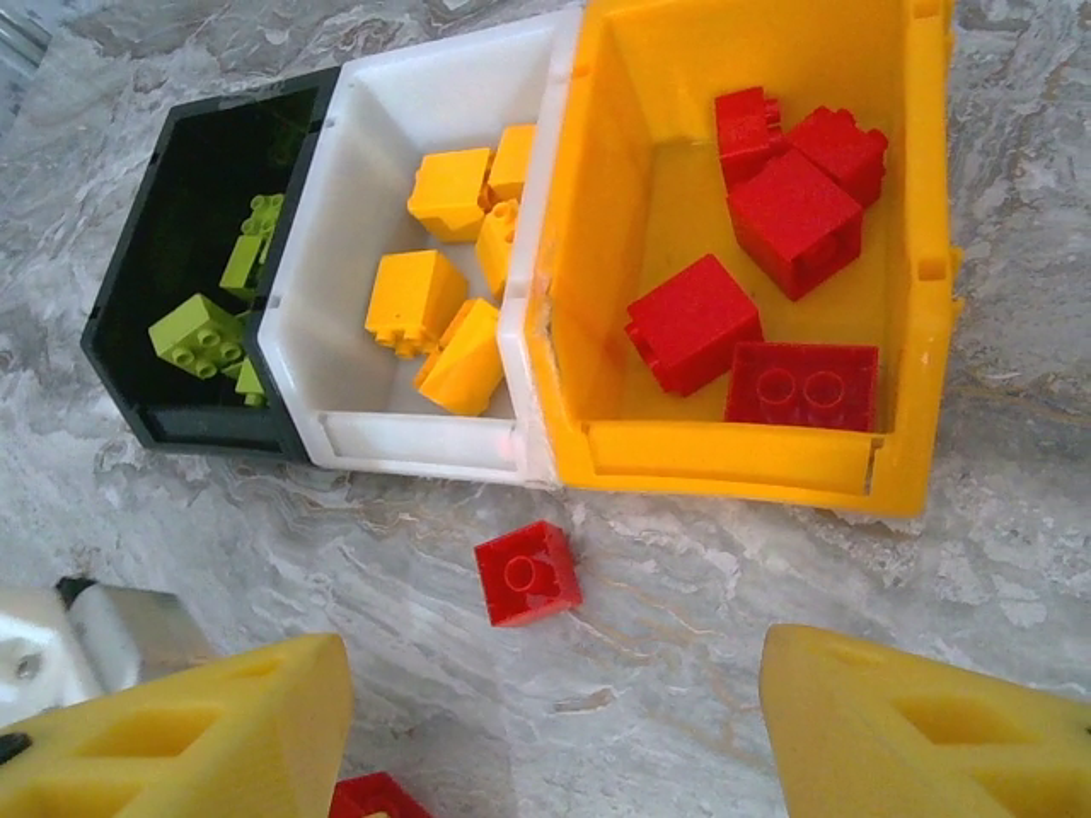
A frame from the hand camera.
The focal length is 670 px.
(1) Suppose wrapping paper unrolled sideways across the frame reached the glossy red plastic toy brick @ [786, 384] first and the orange-yellow plastic brick @ [418, 293] second. Which edge, right or left, did it start at?
Solution: right
(2) If x increases rightward in the image, is the image x of the orange-yellow plastic brick @ [418, 293] minus the image x of the glossy red plastic toy brick @ [786, 384] negative or positive?
Solution: negative
(3) Rejecting the object shown lower in the frame, which of the glossy red plastic toy brick @ [786, 384] or the red lego @ [529, 575] would be chosen?
Solution: the glossy red plastic toy brick
